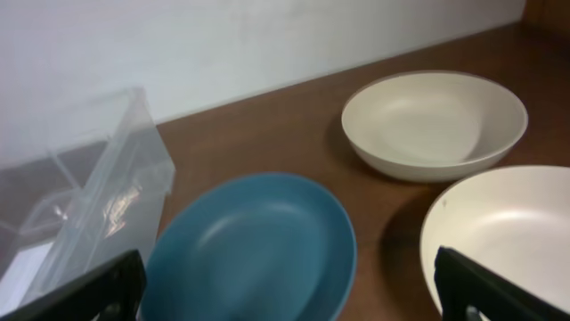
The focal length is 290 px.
How much more must the gripper move forward for its fingers to be level with the white bowl at 434,124?
A) 21.6 centimetres
B) 45.6 centimetres
C) 66.3 centimetres
D) 31.3 centimetres
Answer: D)
Distance the end effector must still advance to draw level with the white plate at 497,218?
A) 33.5 centimetres
B) 15.5 centimetres
C) 72.1 centimetres
Answer: B)
Is the white plate at 497,218 left or right of the gripper, and by how much?
A) right 20.4 centimetres
B) left 20.4 centimetres
Answer: A)
